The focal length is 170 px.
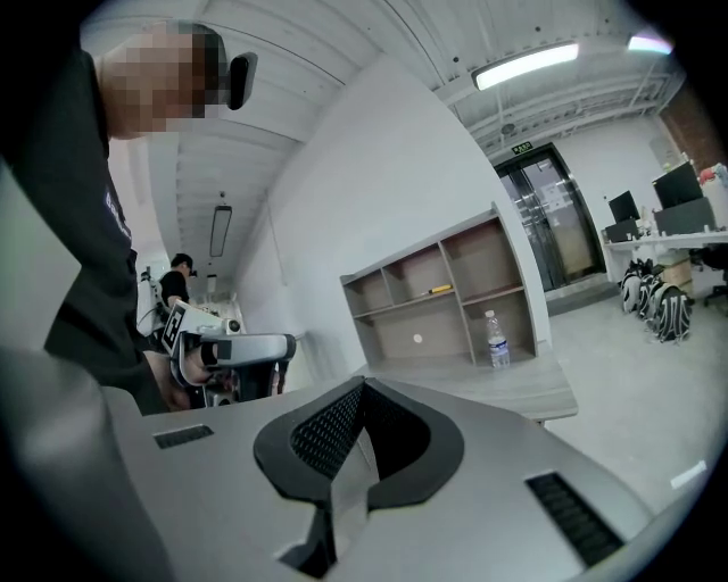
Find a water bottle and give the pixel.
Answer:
[495, 340]

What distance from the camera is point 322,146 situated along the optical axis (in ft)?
3.726

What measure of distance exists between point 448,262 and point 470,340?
32.9 centimetres

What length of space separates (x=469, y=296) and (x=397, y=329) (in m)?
0.440

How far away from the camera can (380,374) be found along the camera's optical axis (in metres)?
0.856

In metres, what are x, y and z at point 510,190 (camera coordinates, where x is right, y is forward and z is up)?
(2.497, 2.172, 1.703)

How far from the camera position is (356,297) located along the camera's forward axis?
1070 mm

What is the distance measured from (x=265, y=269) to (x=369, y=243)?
1.680 m

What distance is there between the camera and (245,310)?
3.096 m

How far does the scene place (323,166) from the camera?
115.1 cm

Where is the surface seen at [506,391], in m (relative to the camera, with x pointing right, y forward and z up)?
(0.424, 0.380, -0.305)

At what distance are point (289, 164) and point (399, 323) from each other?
1.841 m

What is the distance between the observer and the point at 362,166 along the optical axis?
945mm

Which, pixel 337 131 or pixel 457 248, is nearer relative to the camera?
pixel 457 248

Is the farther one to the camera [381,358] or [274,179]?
[274,179]

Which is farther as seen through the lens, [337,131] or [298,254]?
[298,254]

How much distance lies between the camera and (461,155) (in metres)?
0.611

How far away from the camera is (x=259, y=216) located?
2011 mm
